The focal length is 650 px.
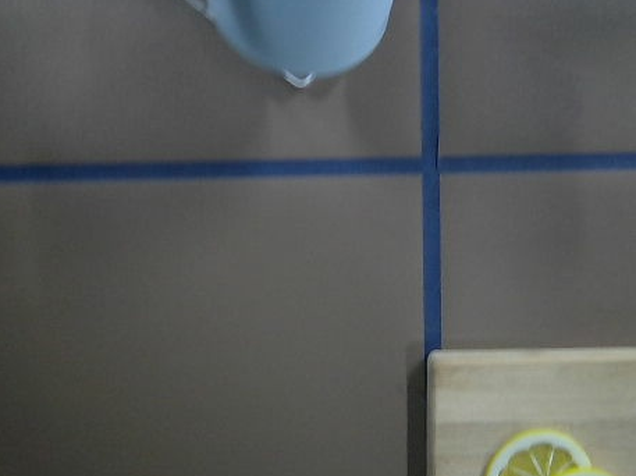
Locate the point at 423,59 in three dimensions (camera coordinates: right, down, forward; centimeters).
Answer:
(5.7, -9.7, 34.8)

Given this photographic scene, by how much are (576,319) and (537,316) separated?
0.073 feet

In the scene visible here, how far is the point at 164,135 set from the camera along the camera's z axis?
1.162 ft

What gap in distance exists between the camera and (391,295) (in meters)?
0.359

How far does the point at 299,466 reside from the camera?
1.208 feet

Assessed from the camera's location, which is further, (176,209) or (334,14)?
(176,209)

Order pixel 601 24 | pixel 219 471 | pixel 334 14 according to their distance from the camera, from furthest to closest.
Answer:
1. pixel 219 471
2. pixel 601 24
3. pixel 334 14

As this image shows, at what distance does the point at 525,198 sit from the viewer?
0.353 m

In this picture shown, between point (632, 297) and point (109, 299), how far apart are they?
29.1cm

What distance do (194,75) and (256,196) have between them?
0.239 ft

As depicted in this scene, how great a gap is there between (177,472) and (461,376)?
168 mm

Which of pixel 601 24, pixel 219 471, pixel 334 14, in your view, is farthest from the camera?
pixel 219 471

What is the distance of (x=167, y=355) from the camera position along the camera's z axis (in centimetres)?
36.5

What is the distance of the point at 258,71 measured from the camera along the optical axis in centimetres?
35.0

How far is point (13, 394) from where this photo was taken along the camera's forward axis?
36.8 centimetres

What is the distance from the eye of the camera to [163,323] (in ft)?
1.191

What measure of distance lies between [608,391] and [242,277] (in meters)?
0.210

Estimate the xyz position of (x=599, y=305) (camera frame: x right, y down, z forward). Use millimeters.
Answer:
(158, 38, 357)

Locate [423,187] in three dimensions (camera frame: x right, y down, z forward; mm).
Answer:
(58, -28, 354)

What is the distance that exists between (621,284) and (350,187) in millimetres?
162

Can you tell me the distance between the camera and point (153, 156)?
35.5cm

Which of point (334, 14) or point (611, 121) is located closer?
point (334, 14)

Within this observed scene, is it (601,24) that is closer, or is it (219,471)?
(601,24)
